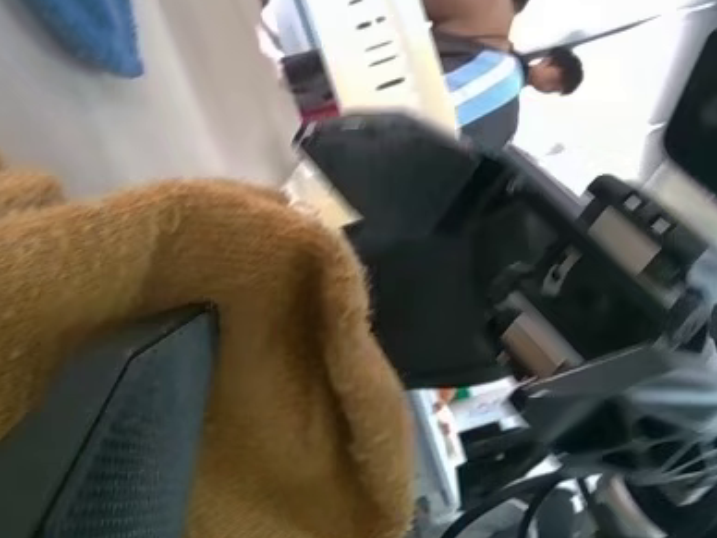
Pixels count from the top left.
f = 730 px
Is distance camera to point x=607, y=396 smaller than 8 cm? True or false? false
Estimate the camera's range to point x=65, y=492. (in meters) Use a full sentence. Point x=65, y=492 has a depth from the camera of 0.061 m.
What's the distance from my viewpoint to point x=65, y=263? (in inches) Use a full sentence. Relative to the camera, point x=65, y=263 sits at a depth of 3.4 in.
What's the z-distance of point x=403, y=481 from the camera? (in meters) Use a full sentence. In camera coordinates, point x=403, y=481 has a depth of 0.116 m.
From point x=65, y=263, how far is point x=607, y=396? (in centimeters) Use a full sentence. Measured point to point, point x=65, y=263 and point x=607, y=396 are 12.6 cm apart.
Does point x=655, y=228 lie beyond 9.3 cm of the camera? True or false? true
